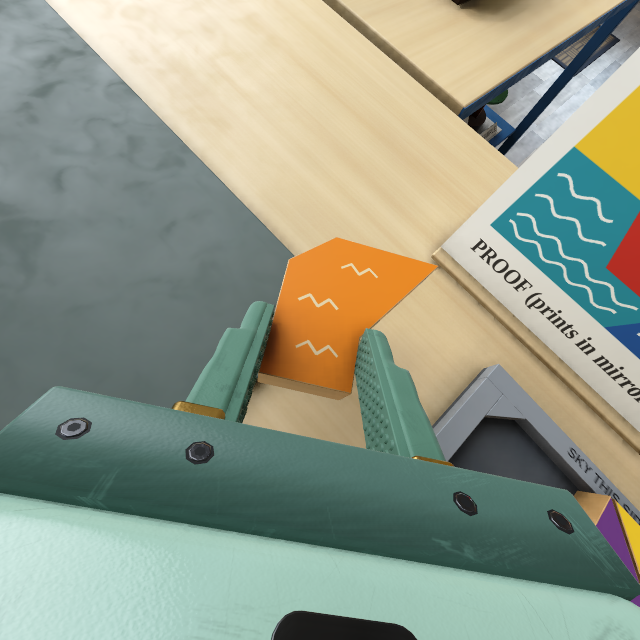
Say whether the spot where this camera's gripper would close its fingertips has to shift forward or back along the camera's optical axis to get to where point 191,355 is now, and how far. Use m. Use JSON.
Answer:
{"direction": "forward", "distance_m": 0.053}

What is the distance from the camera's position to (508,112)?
1.775 metres

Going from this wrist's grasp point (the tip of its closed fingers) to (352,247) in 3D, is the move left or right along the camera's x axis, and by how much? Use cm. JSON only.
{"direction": "right", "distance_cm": 2.0}

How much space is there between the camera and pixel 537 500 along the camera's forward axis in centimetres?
6.7

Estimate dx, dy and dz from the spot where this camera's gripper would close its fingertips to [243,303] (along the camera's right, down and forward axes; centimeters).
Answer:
(-5.2, -1.8, 7.2)

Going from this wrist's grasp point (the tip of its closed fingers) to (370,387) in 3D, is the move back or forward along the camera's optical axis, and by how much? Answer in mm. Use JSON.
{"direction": "back", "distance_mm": 30}

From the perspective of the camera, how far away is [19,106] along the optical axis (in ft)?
0.807

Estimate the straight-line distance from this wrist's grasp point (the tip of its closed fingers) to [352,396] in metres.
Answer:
0.089

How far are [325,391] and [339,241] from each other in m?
0.080

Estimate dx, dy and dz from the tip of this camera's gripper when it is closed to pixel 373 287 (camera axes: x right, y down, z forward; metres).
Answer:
(0.030, -0.024, 0.014)

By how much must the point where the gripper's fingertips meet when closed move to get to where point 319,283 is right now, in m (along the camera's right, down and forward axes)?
(0.002, -0.025, 0.009)

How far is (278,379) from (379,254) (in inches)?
3.43

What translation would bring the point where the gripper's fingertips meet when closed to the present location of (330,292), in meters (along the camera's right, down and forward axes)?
(0.007, -0.021, 0.008)

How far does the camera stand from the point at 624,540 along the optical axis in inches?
7.65

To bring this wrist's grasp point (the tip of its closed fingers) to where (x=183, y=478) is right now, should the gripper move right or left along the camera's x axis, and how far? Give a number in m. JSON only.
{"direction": "left", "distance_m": 0.020}

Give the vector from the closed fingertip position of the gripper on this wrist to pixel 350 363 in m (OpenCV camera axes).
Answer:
(0.016, 0.014, -0.003)

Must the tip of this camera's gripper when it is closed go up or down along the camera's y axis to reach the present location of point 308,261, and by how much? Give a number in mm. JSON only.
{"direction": "up", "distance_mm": 37}

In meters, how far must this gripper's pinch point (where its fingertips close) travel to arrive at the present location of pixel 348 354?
0.018

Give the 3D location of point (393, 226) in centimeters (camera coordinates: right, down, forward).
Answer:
(6.6, -8.3, 28.4)

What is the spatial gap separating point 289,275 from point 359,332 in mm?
45
